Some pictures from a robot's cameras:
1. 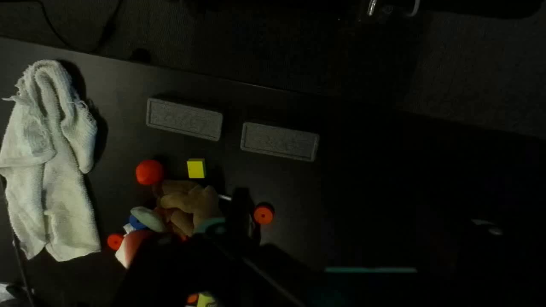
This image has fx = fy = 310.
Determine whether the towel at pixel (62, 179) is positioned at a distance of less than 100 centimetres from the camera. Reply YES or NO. YES
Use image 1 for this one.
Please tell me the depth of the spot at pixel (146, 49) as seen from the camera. 130.9 centimetres
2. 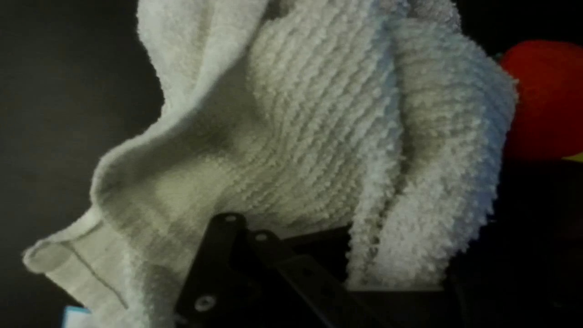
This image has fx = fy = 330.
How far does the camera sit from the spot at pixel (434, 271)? 9.8 centimetres
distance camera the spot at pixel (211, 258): 10.2 centimetres
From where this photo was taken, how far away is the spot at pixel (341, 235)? 11.6 centimetres
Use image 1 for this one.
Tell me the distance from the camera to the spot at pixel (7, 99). 52.0 centimetres
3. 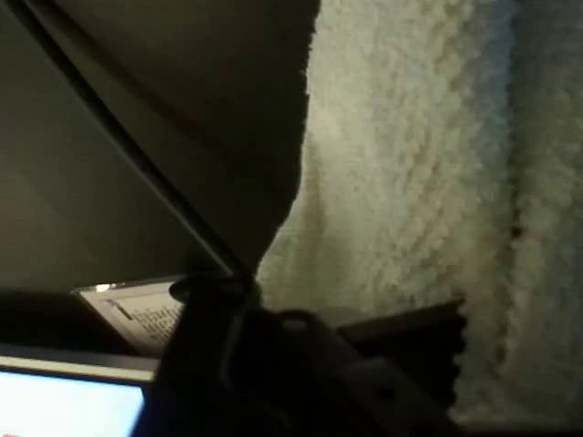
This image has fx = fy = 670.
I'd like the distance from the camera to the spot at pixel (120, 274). 44.2 centimetres
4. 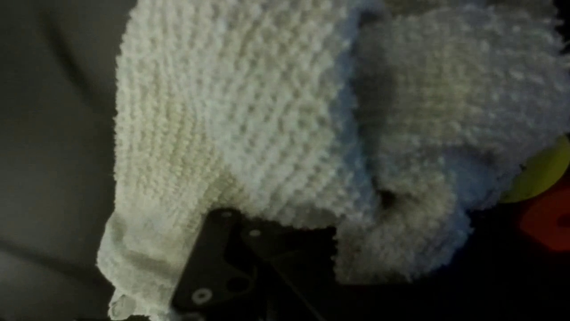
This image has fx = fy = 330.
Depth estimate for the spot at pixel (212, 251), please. 10.2 centimetres
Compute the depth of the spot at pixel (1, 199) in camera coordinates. 18.4 centimetres
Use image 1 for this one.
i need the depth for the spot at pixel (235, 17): 123.1 centimetres
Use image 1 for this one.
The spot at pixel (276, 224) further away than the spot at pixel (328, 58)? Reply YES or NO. NO
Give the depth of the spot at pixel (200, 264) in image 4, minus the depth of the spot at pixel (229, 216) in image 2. -2.6 centimetres
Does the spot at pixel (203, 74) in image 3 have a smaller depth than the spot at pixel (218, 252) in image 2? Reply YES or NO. NO
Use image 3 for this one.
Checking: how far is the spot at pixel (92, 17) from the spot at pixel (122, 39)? 1.5 centimetres
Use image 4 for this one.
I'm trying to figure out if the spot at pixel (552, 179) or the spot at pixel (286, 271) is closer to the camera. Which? The spot at pixel (286, 271)
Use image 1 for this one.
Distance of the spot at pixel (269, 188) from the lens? 56.0 centimetres
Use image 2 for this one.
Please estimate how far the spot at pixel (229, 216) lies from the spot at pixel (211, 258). 2.3 centimetres
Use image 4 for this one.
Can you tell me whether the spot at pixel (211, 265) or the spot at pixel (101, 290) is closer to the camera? The spot at pixel (211, 265)
